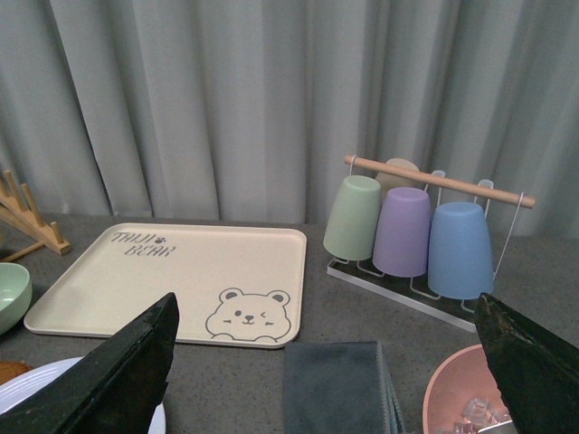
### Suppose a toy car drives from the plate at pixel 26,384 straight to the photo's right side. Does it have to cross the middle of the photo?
yes

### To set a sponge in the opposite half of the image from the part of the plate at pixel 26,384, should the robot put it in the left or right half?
right

